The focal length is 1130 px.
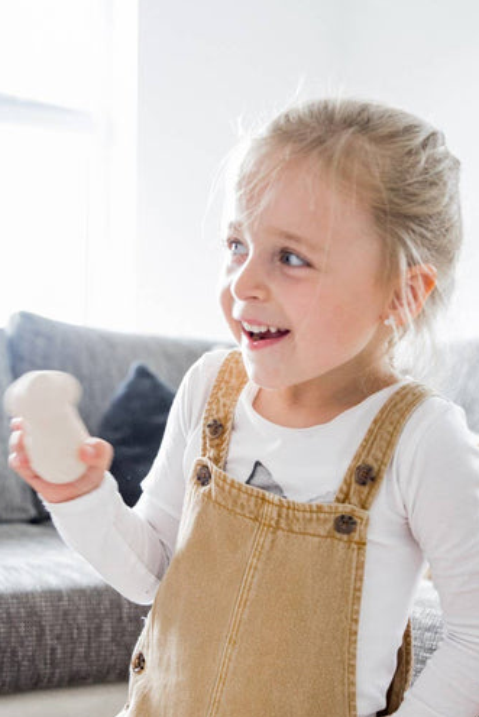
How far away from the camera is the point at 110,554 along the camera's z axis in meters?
1.02

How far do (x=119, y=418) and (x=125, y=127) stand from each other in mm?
1483

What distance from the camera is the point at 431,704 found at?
3.04 feet

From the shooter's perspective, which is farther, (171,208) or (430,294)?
(171,208)

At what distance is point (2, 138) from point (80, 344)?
43.4 inches

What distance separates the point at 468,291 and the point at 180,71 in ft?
3.73

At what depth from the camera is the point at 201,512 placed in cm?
101

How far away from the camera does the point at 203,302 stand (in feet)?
11.8

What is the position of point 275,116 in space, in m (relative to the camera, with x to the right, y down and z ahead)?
(0.03, -0.22, 1.04)

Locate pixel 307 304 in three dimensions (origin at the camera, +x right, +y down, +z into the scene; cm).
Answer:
(6, -5, 98)

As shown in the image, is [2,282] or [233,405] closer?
[233,405]

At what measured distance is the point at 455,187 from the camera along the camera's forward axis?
1053mm

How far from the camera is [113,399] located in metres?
2.35

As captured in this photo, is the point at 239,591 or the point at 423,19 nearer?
the point at 239,591

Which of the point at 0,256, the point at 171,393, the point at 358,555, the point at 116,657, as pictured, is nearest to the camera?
the point at 358,555

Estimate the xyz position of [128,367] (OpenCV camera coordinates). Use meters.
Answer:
(-0.25, 0.02, 2.56)

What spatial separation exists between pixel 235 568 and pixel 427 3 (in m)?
2.90

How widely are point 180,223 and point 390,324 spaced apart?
8.28 ft

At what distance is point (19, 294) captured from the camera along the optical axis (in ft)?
11.2

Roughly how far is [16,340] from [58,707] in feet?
3.41

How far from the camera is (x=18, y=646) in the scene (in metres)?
1.62

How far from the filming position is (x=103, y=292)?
3553 mm

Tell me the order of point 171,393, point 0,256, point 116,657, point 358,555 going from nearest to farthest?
point 358,555 < point 116,657 < point 171,393 < point 0,256
